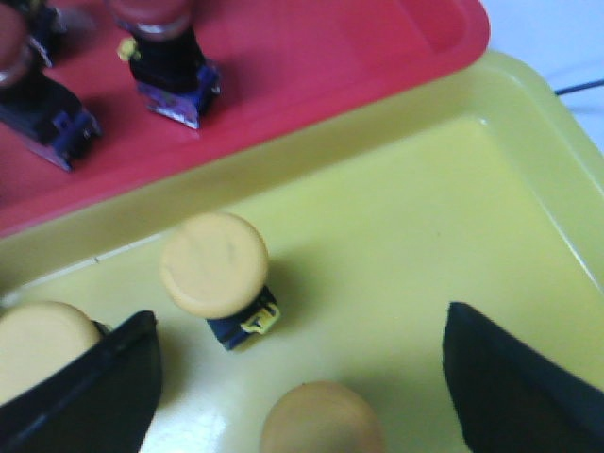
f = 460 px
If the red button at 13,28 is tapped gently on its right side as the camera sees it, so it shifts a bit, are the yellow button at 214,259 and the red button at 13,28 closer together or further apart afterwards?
further apart
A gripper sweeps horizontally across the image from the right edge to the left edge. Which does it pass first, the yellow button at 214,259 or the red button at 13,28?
the yellow button
